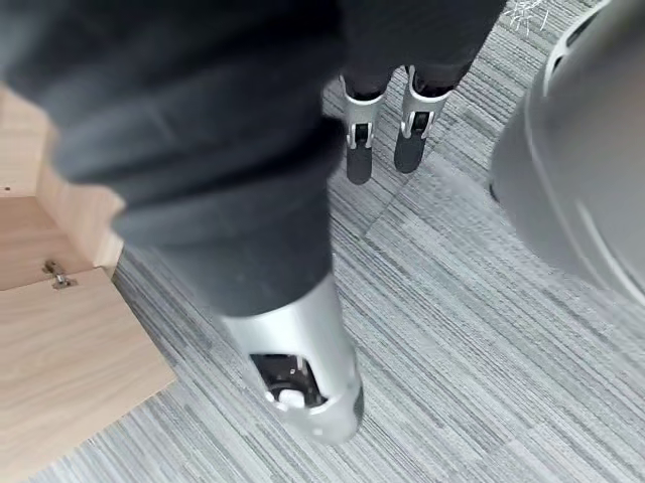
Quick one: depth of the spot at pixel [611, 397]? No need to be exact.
roughly 49 cm
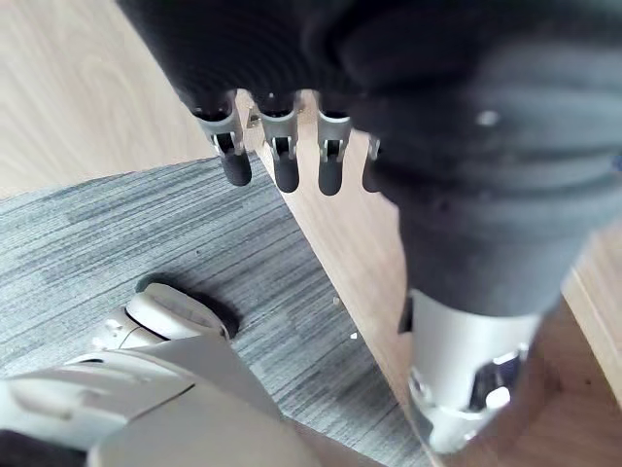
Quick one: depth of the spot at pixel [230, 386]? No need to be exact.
roughly 13 cm
